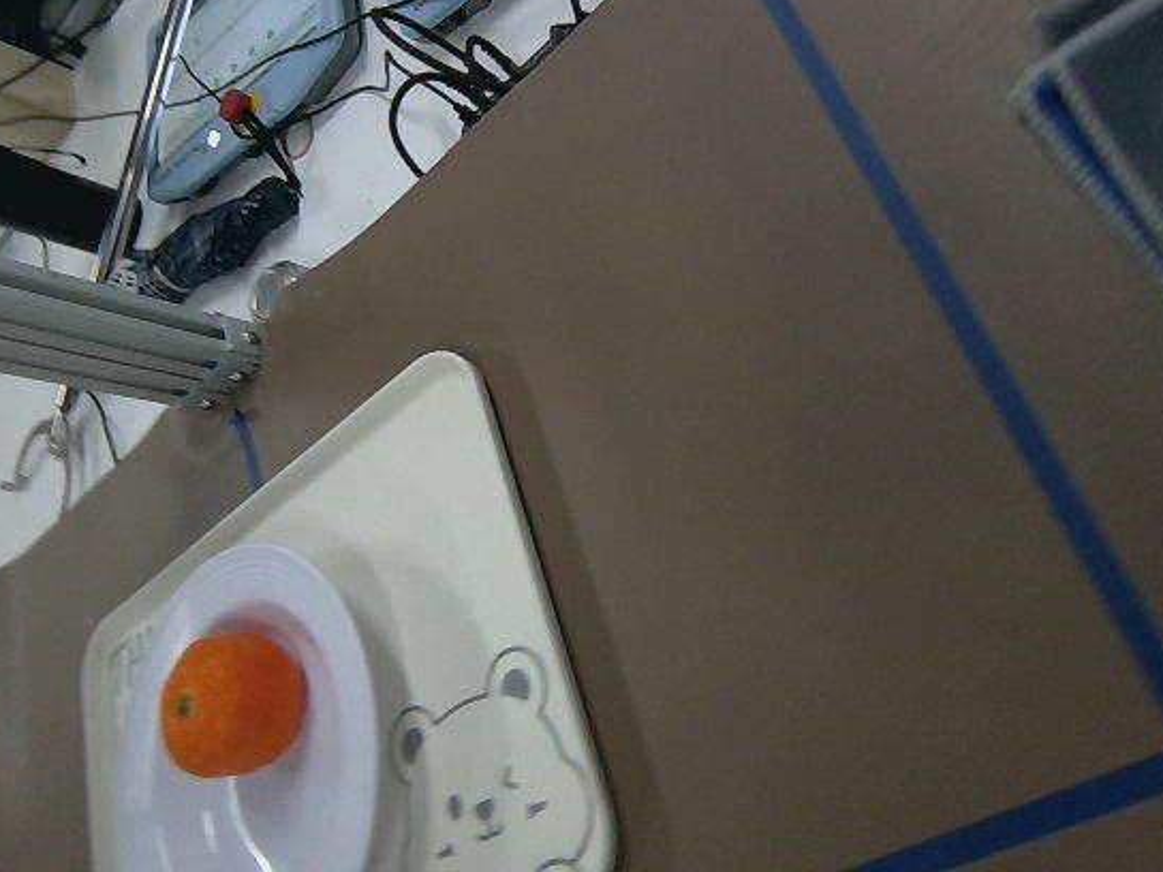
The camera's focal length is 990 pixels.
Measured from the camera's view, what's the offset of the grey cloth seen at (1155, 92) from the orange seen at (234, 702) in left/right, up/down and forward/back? 35.5 cm right, then 25.3 cm up, then 17.0 cm back
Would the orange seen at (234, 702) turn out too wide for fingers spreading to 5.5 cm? Yep
